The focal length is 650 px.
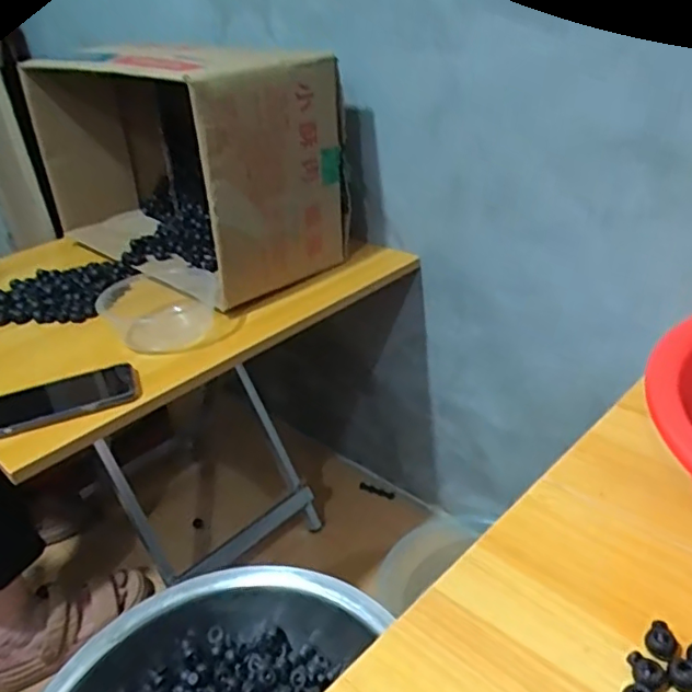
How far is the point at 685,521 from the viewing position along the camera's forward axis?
493mm

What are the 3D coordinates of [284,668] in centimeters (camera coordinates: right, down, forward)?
(-5.5, 28.8, 58.0)

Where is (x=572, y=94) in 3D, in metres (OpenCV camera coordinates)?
(0.236, -0.262, 0.677)

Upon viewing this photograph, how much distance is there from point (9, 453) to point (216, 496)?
26.69 inches

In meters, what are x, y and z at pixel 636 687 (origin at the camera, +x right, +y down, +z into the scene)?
(0.167, 0.196, 0.372)

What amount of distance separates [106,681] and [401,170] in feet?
2.247

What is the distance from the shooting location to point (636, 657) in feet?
1.270

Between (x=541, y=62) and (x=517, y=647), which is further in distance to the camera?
(x=541, y=62)

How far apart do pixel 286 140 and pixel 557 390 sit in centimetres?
47.6

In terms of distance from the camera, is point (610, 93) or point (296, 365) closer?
point (610, 93)

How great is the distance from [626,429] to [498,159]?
0.362m

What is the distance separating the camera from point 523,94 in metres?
0.711

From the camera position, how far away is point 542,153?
73.0cm

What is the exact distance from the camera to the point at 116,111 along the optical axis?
106.7 cm

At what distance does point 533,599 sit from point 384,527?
2.648 feet

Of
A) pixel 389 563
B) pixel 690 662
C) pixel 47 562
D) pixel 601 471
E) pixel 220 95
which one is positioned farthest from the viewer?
pixel 47 562

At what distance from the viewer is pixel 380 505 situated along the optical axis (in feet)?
4.097

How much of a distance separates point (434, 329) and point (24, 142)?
39.40 inches

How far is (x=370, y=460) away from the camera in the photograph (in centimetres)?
126.8

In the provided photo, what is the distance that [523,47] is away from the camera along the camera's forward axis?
27.11 inches

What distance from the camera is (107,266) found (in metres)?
0.948

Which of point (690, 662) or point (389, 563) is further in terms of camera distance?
point (389, 563)

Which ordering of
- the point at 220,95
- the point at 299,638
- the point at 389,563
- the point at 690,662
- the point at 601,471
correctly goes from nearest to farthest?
the point at 690,662 < the point at 601,471 < the point at 299,638 < the point at 220,95 < the point at 389,563
